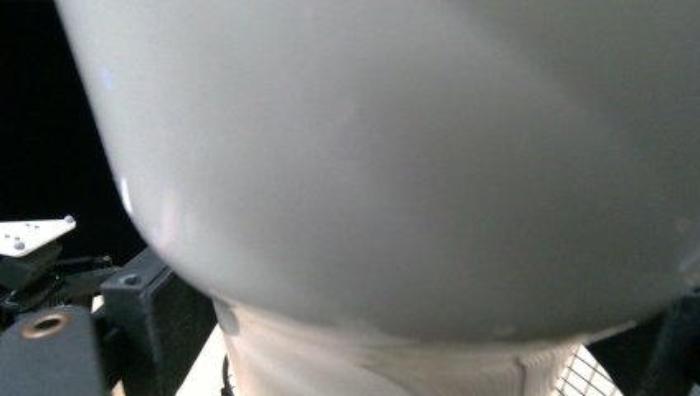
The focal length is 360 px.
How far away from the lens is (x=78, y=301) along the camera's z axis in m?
0.344

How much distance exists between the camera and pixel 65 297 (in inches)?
13.13

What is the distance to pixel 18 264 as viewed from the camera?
292 millimetres
